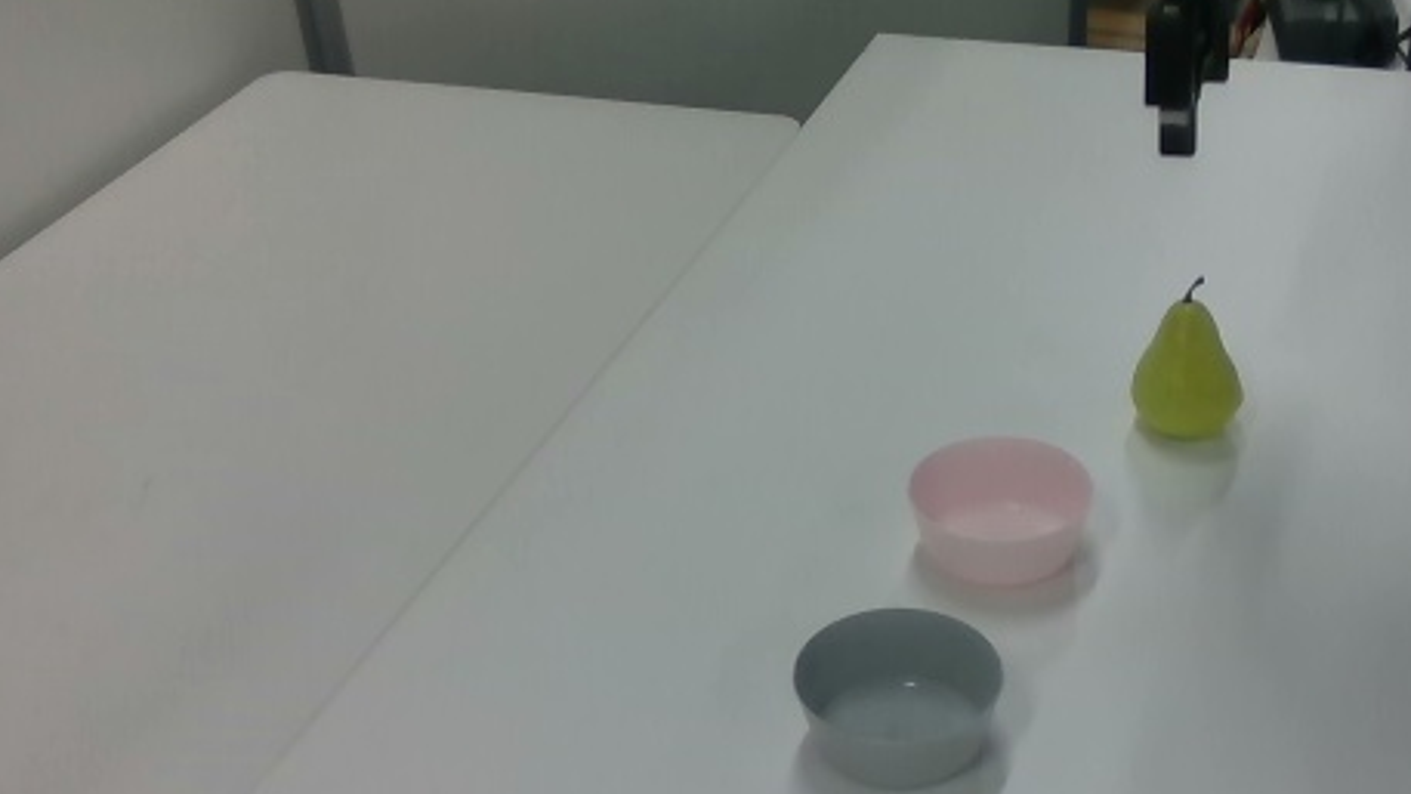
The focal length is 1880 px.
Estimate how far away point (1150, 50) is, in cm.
107.9
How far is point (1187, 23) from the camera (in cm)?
106.2
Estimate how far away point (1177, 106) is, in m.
1.092
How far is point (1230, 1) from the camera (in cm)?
113.8
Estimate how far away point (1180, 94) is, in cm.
108.6
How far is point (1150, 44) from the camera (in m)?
1.077
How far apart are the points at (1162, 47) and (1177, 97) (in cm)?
3.1
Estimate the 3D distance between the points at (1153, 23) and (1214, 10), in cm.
5.3
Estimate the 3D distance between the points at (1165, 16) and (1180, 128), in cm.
7.7
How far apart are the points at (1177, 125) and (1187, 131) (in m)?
0.011
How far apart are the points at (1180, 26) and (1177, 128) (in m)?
0.073
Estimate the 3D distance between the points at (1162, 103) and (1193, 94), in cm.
2.3
